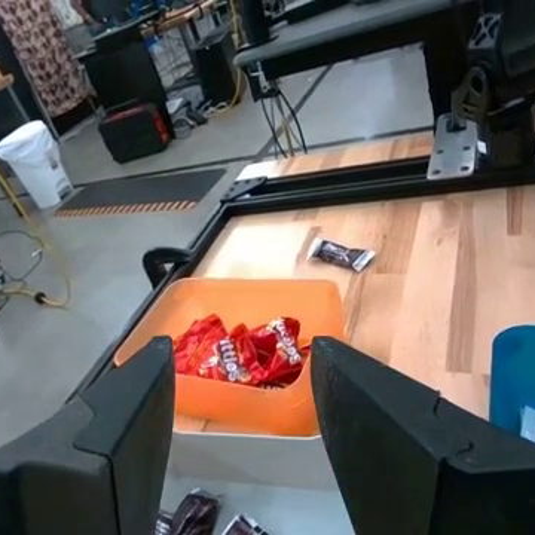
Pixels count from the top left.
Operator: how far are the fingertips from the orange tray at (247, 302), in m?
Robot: 0.370 m
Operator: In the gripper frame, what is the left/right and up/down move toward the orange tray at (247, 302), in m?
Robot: right: 0.035 m, down: 0.136 m
